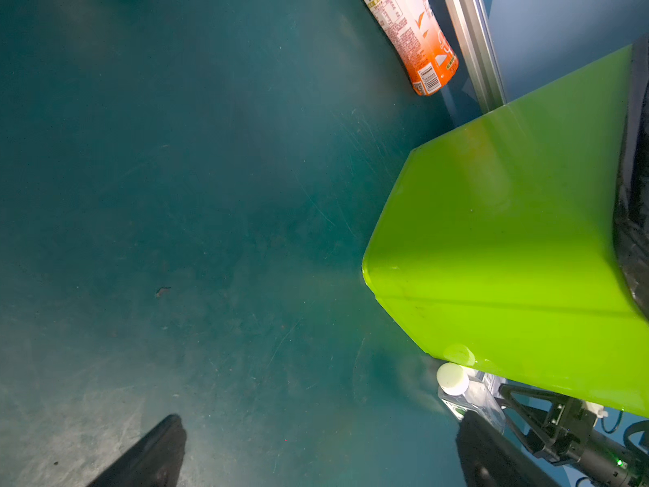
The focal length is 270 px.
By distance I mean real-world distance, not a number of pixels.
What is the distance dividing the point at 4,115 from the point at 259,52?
0.183 m

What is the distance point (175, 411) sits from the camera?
186 millimetres

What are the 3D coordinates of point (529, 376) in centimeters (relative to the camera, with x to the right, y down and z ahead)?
(23.5, 14.2, 30.4)

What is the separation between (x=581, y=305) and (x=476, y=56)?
0.342 meters

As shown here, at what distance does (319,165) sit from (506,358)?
0.939ft

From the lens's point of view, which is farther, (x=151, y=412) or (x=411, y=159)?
(x=411, y=159)

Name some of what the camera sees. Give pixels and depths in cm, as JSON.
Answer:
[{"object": "orange bottle", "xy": [416, 46], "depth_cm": 36.9}]

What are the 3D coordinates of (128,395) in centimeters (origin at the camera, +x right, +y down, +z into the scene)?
(-12.9, 9.3, 17.0)

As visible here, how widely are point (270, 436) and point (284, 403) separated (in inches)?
1.08

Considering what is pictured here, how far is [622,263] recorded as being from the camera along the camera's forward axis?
15.8 cm

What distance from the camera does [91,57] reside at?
179 millimetres

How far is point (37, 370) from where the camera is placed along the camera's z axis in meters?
0.146

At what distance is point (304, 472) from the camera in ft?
0.819

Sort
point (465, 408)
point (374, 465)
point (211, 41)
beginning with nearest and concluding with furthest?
point (211, 41) < point (374, 465) < point (465, 408)

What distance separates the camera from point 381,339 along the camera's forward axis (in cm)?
33.8

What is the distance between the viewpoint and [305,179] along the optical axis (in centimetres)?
28.0

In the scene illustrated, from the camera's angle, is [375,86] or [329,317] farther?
[375,86]

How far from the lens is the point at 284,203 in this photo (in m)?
0.263
